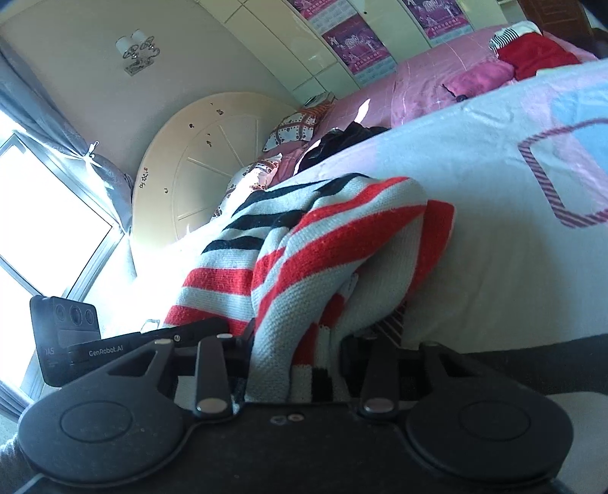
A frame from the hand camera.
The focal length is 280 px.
> Need depth of the spot at pixel (302, 288) from the camera. (Unit: cm)
9.7
> What depth would a depth sensor at the camera report for the round headboard at pixel (205, 156) (cm)?
154.0
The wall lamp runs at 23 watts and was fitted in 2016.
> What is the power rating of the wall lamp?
23 watts
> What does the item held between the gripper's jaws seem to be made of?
It seems to be made of soft knitted fabric.
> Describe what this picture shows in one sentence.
A black gripper holds a striped knitted garment over a bed in a bright, tilted view of a bedroom with a window, a curved headboard and a wall light.
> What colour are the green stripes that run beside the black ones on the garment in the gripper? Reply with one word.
Red
